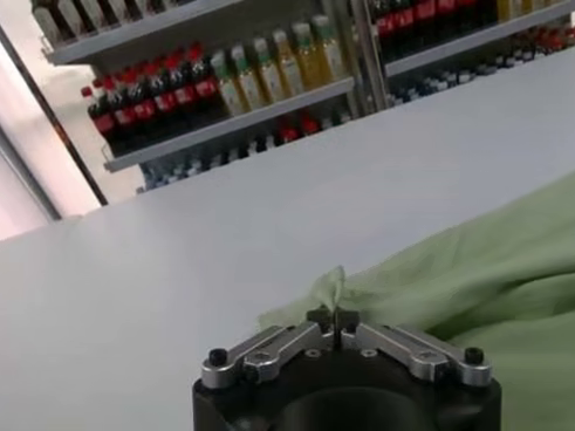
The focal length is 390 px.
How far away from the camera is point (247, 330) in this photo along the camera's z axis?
297 mm

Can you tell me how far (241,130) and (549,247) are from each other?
137.7 centimetres

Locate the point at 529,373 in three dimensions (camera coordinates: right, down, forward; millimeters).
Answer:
(137, 89, 207)

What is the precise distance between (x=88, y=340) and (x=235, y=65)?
107.7cm

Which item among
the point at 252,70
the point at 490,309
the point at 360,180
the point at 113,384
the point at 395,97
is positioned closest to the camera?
the point at 490,309

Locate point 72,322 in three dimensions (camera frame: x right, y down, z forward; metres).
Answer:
(-0.211, 0.105, 0.388)

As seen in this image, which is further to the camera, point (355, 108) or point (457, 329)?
point (355, 108)

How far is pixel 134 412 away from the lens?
26.6 centimetres

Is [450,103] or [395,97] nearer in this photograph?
[450,103]

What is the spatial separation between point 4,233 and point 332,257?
2.312 meters

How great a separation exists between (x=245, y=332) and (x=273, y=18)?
1437 millimetres

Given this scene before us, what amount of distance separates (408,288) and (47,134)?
2073 mm

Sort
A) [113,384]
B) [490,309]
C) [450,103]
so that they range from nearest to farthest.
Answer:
[490,309]
[113,384]
[450,103]

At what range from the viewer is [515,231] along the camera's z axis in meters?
0.274

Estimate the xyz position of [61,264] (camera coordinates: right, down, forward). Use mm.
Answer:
(-294, 64, 517)

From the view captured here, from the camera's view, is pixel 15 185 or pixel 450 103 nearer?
pixel 450 103

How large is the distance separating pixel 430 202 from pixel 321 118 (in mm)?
1190

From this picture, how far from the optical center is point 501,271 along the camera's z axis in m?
0.233

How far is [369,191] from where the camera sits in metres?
0.417

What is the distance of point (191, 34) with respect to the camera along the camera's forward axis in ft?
4.808

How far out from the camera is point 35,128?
1.869 metres

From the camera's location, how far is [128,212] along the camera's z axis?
598 mm

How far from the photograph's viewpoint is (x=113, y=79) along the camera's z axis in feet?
4.411
